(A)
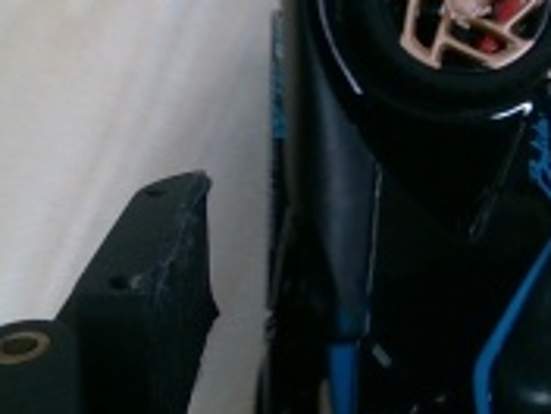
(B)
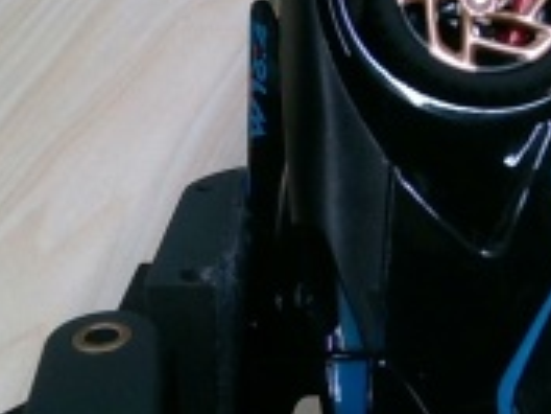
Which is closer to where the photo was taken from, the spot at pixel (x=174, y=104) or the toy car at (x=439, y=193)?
the toy car at (x=439, y=193)
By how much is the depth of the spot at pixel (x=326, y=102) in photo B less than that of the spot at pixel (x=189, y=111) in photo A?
6.9 cm
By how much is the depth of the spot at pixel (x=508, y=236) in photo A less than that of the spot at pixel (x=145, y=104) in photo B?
14.8 cm
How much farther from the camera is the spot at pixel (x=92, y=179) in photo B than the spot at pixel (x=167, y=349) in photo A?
12.6 cm
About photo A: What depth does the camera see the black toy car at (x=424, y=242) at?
~7.0 cm
